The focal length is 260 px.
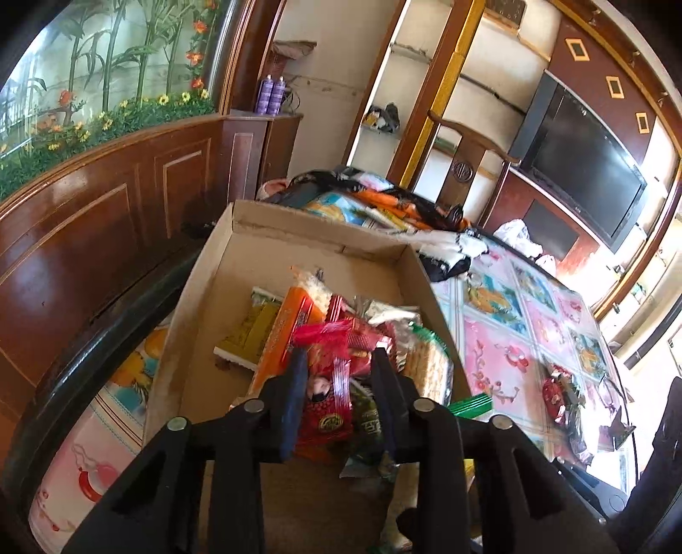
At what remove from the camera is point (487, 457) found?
0.055 m

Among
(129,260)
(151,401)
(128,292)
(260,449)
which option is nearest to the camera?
(260,449)

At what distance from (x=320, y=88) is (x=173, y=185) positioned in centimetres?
104.1

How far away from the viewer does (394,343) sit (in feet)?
0.559

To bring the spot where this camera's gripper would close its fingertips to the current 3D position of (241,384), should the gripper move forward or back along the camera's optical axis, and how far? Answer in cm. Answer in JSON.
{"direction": "forward", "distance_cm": 3.0}

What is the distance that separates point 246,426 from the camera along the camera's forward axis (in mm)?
68

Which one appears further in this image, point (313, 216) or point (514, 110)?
point (514, 110)

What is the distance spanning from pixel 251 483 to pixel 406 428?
47 millimetres

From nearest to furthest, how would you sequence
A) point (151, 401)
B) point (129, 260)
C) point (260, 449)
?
point (260, 449)
point (151, 401)
point (129, 260)

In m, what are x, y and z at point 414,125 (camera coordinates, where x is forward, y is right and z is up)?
(1.175, 0.400, 0.864)

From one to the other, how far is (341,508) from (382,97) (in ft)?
5.249

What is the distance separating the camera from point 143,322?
16.6 centimetres

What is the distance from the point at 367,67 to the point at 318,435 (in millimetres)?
1670

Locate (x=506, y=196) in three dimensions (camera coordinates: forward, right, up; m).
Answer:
(1.310, 1.031, 0.560)

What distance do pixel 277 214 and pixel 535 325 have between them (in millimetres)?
420

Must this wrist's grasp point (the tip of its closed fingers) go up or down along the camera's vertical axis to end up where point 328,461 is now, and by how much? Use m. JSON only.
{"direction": "down", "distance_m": 0.073}

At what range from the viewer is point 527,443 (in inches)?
2.06

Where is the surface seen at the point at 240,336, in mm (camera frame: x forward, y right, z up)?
(171, -69, -35)

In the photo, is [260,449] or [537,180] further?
[537,180]

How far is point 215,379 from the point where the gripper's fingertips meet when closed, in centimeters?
9.2

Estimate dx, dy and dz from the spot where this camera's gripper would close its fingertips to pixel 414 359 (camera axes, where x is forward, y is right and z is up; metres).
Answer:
(0.028, 0.048, -0.011)

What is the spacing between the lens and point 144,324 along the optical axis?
0.167m

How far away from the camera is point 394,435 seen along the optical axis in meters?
0.068

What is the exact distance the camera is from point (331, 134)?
4.622 feet

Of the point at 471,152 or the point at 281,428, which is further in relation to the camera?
the point at 471,152

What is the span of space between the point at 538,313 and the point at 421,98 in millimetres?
1256

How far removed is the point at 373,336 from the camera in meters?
0.157
